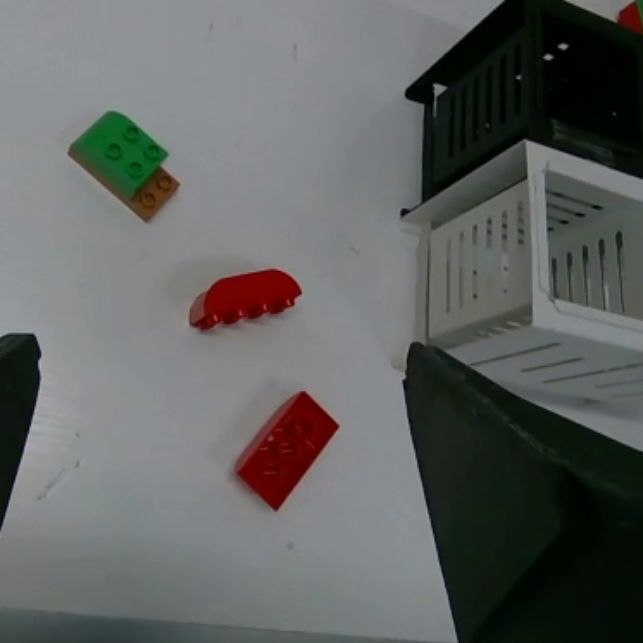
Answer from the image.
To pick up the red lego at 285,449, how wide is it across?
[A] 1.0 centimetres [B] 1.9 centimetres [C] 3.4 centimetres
[C] 3.4 centimetres
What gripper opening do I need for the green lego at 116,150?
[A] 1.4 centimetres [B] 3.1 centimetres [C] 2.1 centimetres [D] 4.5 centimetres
[D] 4.5 centimetres
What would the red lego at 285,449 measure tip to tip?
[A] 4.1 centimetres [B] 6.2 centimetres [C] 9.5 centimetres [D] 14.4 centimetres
[B] 6.2 centimetres
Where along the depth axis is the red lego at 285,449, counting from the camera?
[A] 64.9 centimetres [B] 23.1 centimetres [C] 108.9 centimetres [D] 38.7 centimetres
[D] 38.7 centimetres
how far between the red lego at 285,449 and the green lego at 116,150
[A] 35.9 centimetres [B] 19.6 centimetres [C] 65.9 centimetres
[B] 19.6 centimetres
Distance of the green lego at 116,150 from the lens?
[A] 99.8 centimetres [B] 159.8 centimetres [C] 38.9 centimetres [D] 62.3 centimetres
[C] 38.9 centimetres
